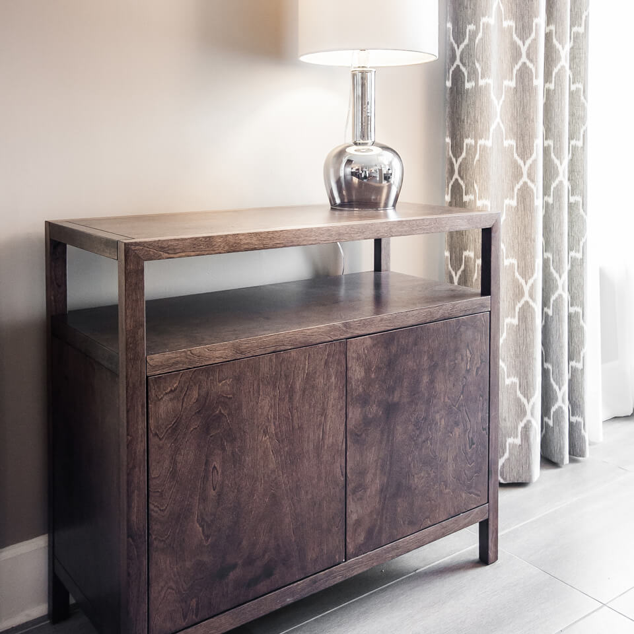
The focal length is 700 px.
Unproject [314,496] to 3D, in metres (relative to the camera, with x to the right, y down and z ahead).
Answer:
(0.00, 0.35, 1.37)

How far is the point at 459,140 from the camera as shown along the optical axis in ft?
6.68

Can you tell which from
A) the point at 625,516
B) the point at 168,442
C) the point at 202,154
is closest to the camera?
the point at 168,442

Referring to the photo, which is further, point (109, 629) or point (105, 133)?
point (105, 133)

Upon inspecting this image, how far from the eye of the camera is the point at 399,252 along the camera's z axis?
81.0 inches

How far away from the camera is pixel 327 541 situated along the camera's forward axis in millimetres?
1402

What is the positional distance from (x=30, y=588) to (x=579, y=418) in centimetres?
171

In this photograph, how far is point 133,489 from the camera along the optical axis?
1.14 metres

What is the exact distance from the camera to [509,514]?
6.45 feet

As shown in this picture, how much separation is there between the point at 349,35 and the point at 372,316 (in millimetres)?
597

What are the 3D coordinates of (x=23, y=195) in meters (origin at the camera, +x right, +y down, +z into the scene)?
(-0.59, -0.24, 1.40)

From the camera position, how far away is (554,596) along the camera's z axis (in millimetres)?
1579

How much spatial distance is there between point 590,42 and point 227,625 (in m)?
1.95

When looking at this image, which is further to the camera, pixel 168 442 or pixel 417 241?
pixel 417 241

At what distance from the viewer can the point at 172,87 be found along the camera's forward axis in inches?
61.1

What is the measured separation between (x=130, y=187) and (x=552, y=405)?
148cm

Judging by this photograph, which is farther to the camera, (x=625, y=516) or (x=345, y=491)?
(x=625, y=516)

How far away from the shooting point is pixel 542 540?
1819 millimetres

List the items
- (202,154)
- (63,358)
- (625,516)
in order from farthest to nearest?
(625,516)
(202,154)
(63,358)

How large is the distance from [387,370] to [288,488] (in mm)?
315

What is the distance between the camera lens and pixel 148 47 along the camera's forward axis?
4.94 ft

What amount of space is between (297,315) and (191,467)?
38 centimetres

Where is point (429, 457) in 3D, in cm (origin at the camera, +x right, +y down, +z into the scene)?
(25, 32, 156)
